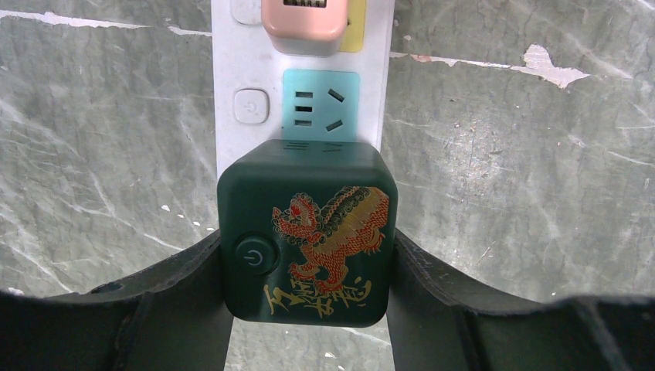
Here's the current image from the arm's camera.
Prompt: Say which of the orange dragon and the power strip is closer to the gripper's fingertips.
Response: The orange dragon

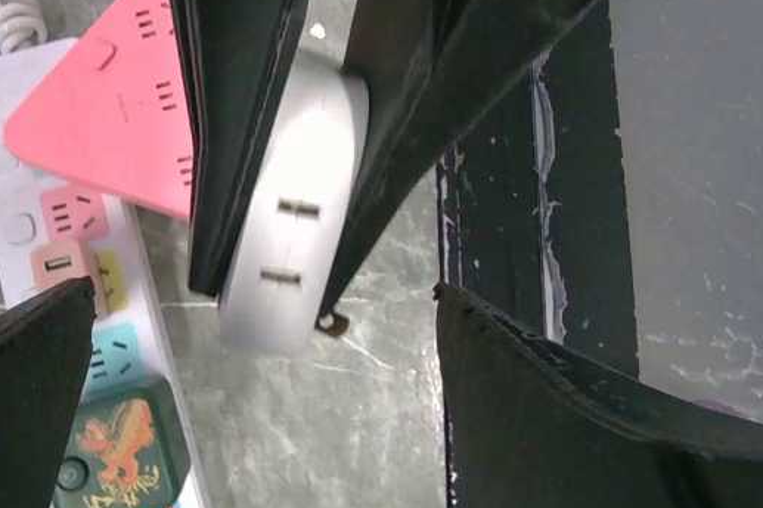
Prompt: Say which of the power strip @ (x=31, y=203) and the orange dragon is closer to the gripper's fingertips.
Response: The orange dragon

